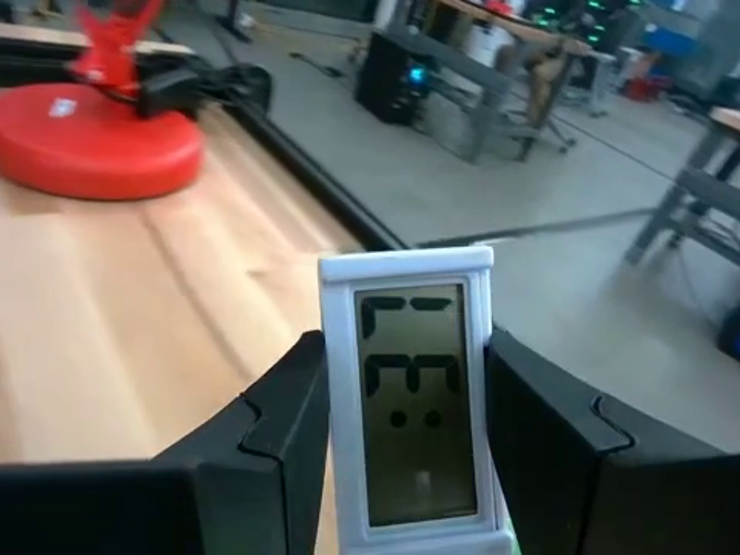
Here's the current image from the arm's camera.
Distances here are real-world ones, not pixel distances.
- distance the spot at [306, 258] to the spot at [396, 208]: 2.01 m
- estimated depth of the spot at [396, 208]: 2.32 m
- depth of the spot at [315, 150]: 2.61 m
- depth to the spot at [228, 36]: 3.87 m
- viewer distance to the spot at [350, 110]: 3.35 m
